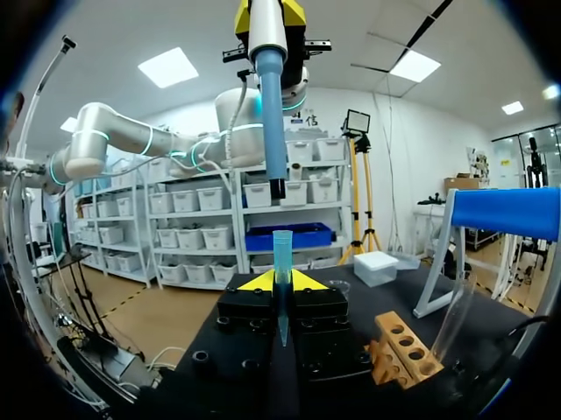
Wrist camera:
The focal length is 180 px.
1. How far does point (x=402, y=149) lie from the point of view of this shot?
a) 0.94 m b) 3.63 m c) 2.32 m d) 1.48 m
c)
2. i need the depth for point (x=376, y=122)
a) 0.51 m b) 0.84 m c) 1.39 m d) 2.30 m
d)
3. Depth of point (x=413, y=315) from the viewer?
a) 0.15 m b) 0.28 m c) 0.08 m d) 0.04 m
b)
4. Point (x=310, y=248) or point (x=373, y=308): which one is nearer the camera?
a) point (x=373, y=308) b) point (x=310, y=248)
a)
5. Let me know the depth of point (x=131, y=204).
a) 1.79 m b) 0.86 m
a)
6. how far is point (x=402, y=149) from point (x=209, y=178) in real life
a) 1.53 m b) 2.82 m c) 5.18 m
b)
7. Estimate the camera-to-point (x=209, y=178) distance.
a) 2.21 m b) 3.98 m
a)
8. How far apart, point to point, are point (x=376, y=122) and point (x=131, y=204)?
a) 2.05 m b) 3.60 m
b)
